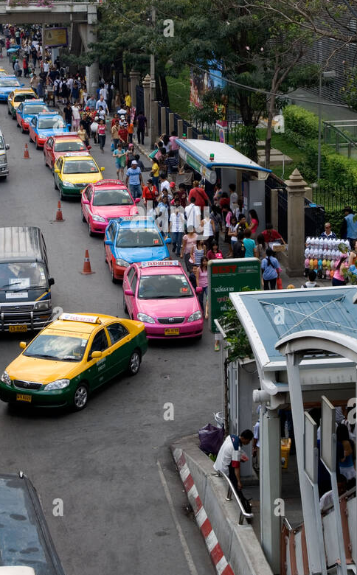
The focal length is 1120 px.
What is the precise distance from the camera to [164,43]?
35.1 metres

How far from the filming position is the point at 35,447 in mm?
17797

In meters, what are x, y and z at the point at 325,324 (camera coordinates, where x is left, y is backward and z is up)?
(-1.73, -13.18, -0.44)

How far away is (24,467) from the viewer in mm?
17005

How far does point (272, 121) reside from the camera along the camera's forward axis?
1350 inches

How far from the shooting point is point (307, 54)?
49.5m

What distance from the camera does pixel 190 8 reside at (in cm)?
3443

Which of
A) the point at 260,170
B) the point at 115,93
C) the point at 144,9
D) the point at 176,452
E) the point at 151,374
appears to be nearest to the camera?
the point at 176,452

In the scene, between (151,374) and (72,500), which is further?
(151,374)

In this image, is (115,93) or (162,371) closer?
(162,371)

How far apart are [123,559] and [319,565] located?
4.20 m

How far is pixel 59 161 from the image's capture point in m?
37.3

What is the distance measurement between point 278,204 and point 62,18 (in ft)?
107

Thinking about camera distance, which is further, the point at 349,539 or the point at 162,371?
the point at 162,371

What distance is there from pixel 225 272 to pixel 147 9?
22.3 m

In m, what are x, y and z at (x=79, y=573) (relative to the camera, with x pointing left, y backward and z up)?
(1.22, -13.84, -3.50)

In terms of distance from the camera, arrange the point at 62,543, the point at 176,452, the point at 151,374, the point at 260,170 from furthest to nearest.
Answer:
the point at 260,170 > the point at 151,374 > the point at 176,452 > the point at 62,543

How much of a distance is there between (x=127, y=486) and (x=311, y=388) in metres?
4.95

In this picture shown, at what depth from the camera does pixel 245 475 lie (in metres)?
15.9

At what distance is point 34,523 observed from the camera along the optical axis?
980 cm

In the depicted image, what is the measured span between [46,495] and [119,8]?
115 ft

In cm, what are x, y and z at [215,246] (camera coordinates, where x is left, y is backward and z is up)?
(-86, -2582, 94)

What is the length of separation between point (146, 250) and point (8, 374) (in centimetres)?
859
